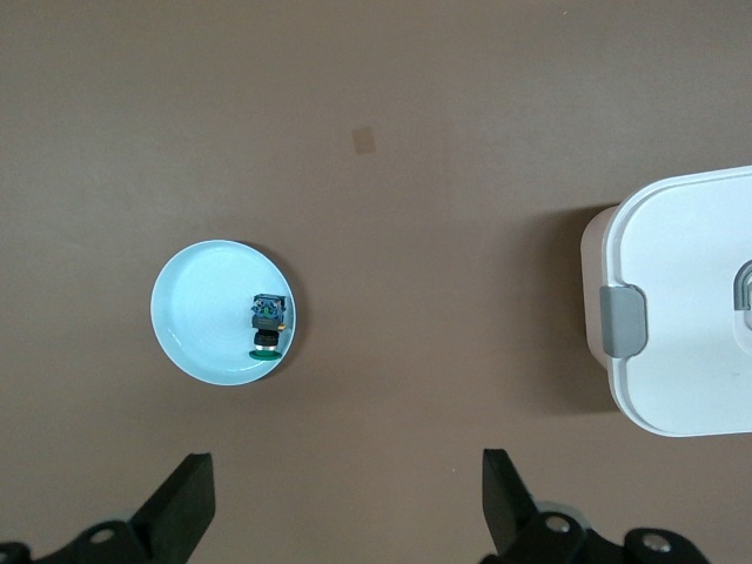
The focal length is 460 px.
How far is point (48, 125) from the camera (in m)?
0.56
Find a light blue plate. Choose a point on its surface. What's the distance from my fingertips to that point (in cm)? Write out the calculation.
Where the fingertips would meet: pixel (351, 459), depth ≈ 16.4 cm
Light blue plate: pixel (207, 287), depth ≈ 57.6 cm
Forward = object depth - fingertip depth = 57.6 - 16.4 = 41.2 cm
Right of the fingertips ≈ -20.8 cm
Down from the fingertips ≈ -6.2 cm
Distance = √(forward² + right² + down²) = √(41.2² + (-20.8)² + (-6.2)²) = 46.6 cm
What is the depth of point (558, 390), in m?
0.57
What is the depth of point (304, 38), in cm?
53.0
